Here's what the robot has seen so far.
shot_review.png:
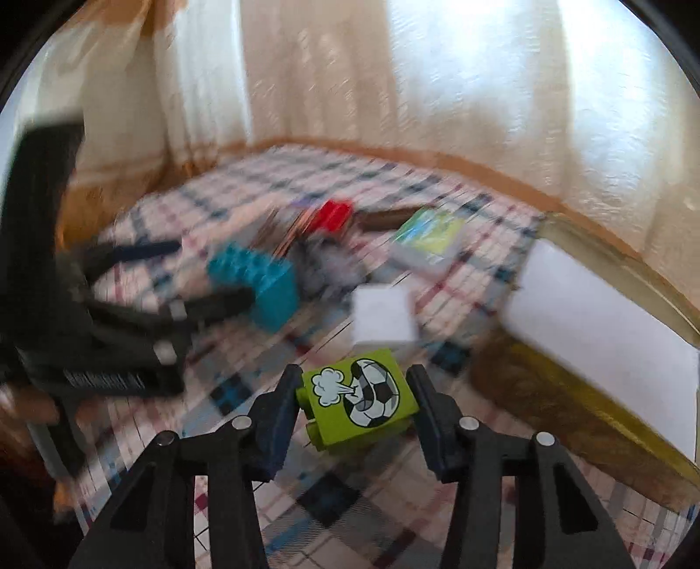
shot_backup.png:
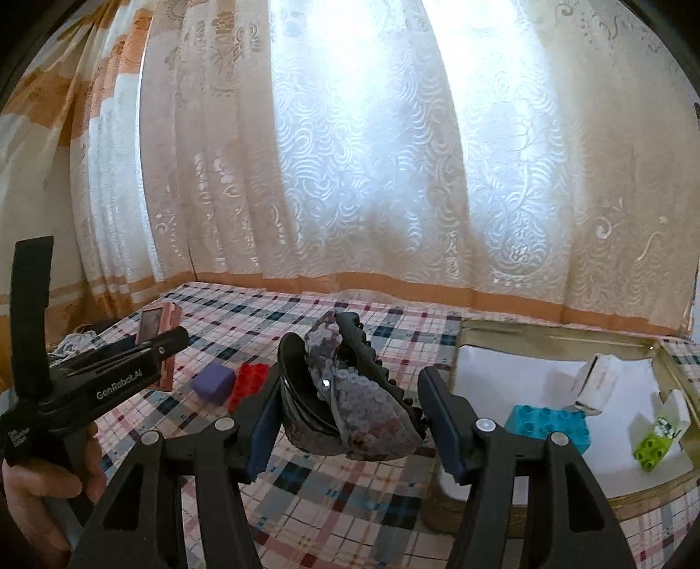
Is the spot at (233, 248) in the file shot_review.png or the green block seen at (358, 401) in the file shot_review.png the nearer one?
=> For the spot at (233, 248) in the file shot_review.png versus the green block seen at (358, 401) in the file shot_review.png, closer to the camera is the green block seen at (358, 401) in the file shot_review.png.
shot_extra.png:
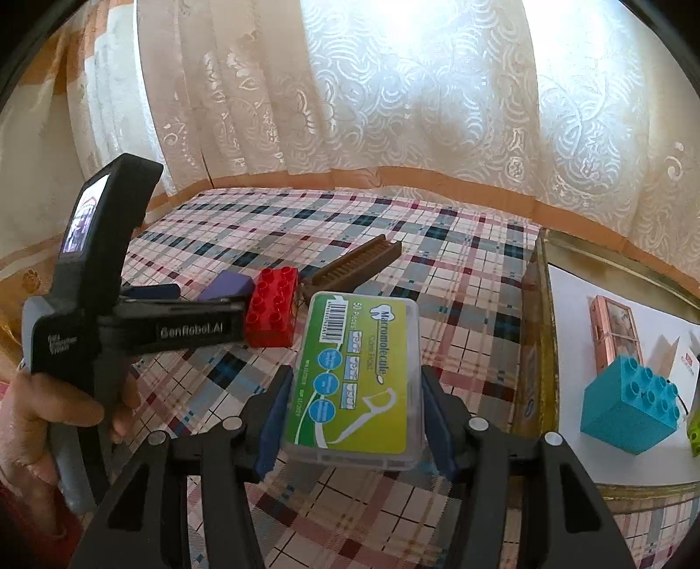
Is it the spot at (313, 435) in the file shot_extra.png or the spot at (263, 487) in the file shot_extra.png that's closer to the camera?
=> Looking at the spot at (313, 435) in the file shot_extra.png and the spot at (263, 487) in the file shot_extra.png, what sits nearer the lens is the spot at (313, 435) in the file shot_extra.png.
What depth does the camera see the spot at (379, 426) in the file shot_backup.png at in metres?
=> The spot at (379, 426) in the file shot_backup.png lies at roughly 0.083 m from the camera.
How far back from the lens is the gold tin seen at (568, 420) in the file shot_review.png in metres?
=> The depth of the gold tin seen at (568, 420) in the file shot_review.png is 0.097 m.
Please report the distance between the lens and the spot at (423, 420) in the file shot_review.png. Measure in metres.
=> Seen from the camera, the spot at (423, 420) in the file shot_review.png lies at a depth of 0.087 m.
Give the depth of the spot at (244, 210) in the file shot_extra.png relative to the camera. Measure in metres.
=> The distance between the lens and the spot at (244, 210) in the file shot_extra.png is 0.367 m.
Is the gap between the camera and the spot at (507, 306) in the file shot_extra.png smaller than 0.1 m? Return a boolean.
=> false
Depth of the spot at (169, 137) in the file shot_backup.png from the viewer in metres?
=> The camera is separated from the spot at (169, 137) in the file shot_backup.png by 0.408 m.
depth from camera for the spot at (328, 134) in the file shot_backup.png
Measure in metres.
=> The spot at (328, 134) in the file shot_backup.png sits 0.345 m from the camera.
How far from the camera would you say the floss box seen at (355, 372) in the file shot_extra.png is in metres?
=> The estimated depth of the floss box seen at (355, 372) in the file shot_extra.png from the camera is 0.101 m.
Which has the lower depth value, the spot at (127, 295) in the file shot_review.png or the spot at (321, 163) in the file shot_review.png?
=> Looking at the spot at (127, 295) in the file shot_review.png and the spot at (321, 163) in the file shot_review.png, the camera sits closer to the spot at (127, 295) in the file shot_review.png.
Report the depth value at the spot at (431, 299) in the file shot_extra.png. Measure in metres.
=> Looking through the camera, the spot at (431, 299) in the file shot_extra.png is about 0.199 m away.
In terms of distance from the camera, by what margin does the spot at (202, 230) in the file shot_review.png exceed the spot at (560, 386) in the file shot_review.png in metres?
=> Depth-wise, the spot at (202, 230) in the file shot_review.png exceeds the spot at (560, 386) in the file shot_review.png by 0.198 m.
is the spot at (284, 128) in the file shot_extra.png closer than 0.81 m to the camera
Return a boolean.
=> true
